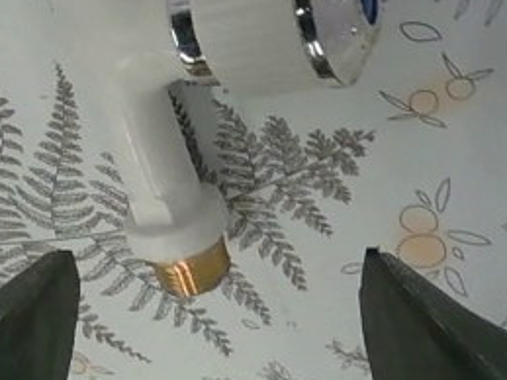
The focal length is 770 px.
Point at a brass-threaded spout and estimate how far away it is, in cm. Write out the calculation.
Location: (194, 277)
Edge pixels: (162, 285), (229, 259)
Apparent span = √((229 − 162)² + (285 − 259)²) = 72 px
Physical span ≈ 1.9 cm
Distance from the camera = focal length × physical span / apparent span = 770 × 1.9 / 72 = 20.3 cm
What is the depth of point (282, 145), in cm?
19.8
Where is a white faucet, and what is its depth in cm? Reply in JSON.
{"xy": [263, 12], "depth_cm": 14.3}
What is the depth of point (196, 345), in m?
0.242
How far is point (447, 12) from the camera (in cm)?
17.1
